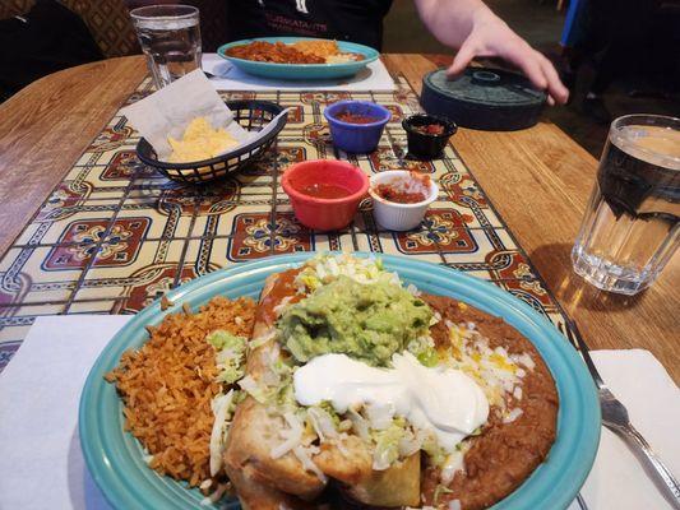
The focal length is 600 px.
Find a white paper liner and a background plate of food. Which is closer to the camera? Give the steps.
White paper liner: pixel (184, 111), depth ≈ 76.6 cm
Background plate of food: pixel (299, 58), depth ≈ 99.9 cm
Depths: 76.6 < 99.9
Closer to the camera: white paper liner
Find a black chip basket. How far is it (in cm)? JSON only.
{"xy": [229, 160], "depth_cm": 69.8}
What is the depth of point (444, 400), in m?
0.461
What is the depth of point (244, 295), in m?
0.554
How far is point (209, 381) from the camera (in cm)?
49.3
